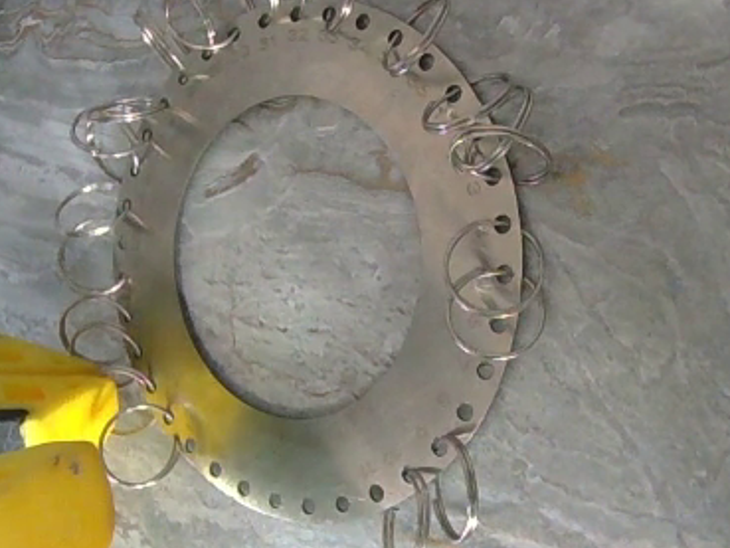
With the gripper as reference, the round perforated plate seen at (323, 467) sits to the left.
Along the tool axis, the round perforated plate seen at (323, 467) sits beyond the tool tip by 8.1 cm.
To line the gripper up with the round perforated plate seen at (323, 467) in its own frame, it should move 4.2 cm left and 8.2 cm down.
